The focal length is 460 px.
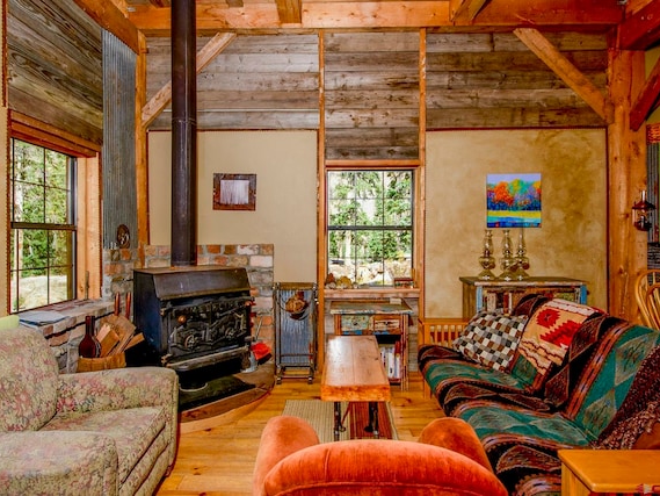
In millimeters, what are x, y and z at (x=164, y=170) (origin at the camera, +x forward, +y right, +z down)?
(4559, -1654, -775)

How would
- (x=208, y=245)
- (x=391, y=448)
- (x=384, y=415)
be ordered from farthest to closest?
(x=208, y=245), (x=384, y=415), (x=391, y=448)

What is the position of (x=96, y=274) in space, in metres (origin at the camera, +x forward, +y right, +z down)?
(3.71, -1.90, 0.22)

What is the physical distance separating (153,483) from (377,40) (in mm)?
4150

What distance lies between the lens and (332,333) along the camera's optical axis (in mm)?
4587

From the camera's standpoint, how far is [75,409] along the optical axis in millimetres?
2284

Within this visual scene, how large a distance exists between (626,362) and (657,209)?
2.79 meters

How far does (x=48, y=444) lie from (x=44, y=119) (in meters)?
2.37

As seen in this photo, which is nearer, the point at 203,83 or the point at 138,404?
the point at 138,404

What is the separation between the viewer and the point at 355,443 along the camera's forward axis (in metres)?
0.97

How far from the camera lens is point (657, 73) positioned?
4.13 metres

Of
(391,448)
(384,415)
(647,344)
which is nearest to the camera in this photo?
(391,448)

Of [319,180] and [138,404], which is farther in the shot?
[319,180]

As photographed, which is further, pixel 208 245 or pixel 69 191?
pixel 208 245

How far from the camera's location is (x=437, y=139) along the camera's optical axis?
15.0 feet

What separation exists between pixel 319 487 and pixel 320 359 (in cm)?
365

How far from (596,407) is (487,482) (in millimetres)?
1555

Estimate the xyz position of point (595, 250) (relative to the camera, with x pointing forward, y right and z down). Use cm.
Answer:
(456, 261, 2)

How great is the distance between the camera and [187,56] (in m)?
3.70

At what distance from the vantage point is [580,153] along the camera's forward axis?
4557mm

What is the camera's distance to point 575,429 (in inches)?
85.7

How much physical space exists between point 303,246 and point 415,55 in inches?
85.9

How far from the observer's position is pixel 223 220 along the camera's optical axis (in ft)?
15.1
